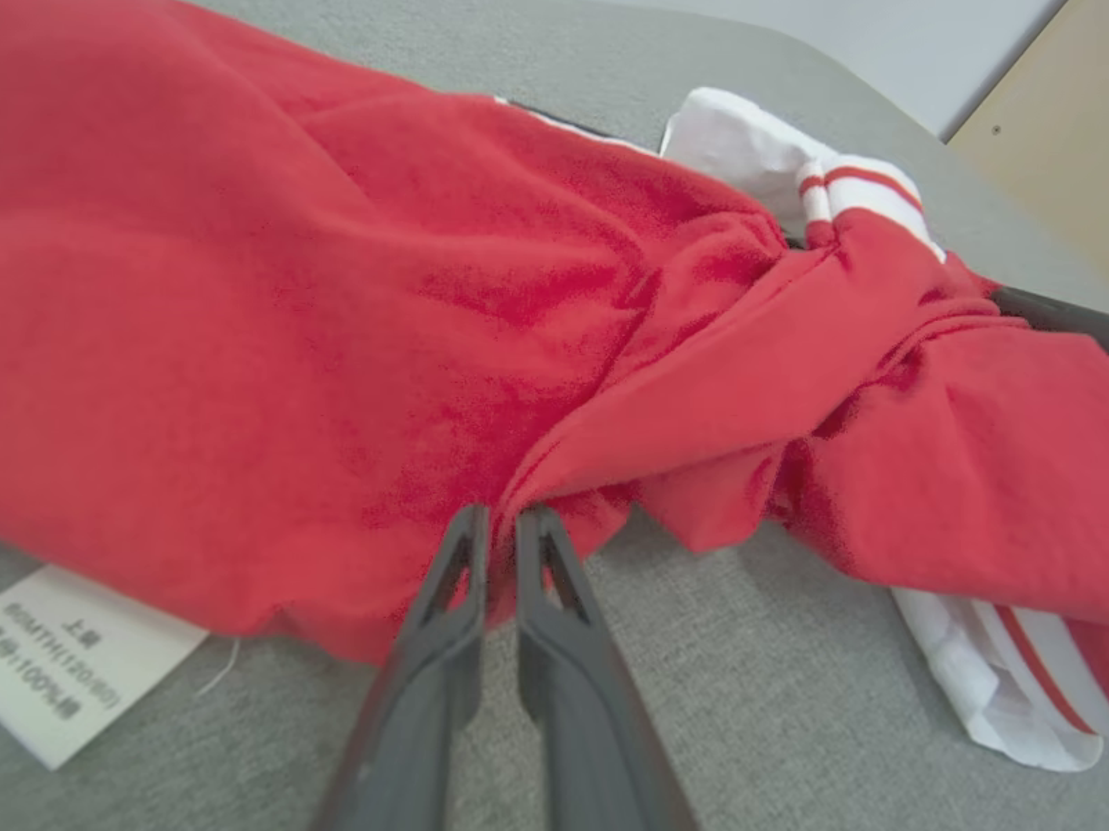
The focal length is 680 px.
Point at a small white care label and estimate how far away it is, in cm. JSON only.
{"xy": [58, 661], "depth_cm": 10.0}
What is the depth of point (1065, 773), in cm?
18.3
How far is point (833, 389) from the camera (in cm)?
13.1
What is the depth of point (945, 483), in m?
0.134
